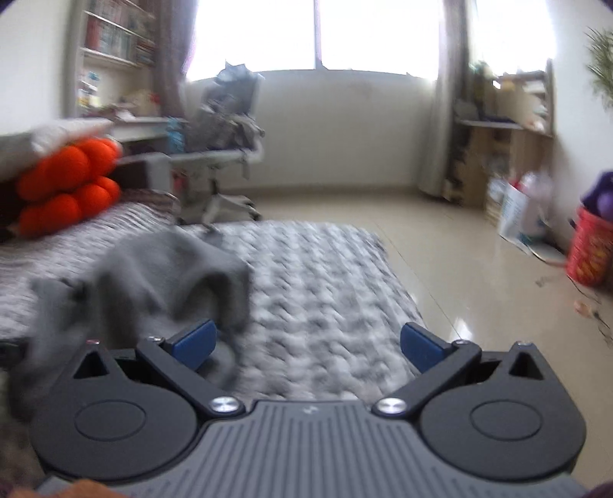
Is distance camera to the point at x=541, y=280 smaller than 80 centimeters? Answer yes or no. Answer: no
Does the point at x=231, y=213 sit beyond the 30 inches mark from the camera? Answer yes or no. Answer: yes
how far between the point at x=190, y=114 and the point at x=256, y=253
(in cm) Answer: About 222.9 centimeters apart.
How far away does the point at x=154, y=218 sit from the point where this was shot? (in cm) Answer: About 79.0 centimeters.
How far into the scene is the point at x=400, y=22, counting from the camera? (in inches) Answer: 71.9 inches or so.
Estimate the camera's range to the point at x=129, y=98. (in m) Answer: Approximately 1.617 meters.
